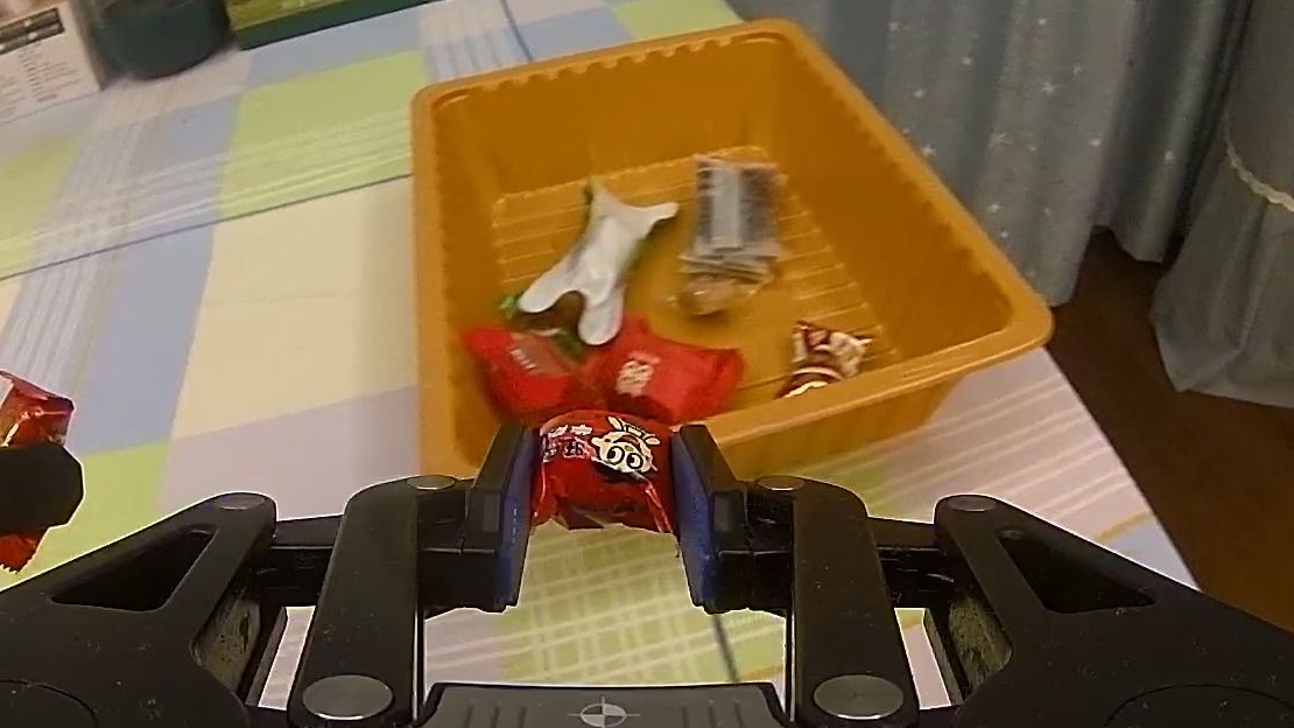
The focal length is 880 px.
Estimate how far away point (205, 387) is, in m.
0.40
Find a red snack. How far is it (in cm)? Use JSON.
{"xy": [599, 469], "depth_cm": 13.5}
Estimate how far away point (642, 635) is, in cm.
27.7
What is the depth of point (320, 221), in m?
0.50
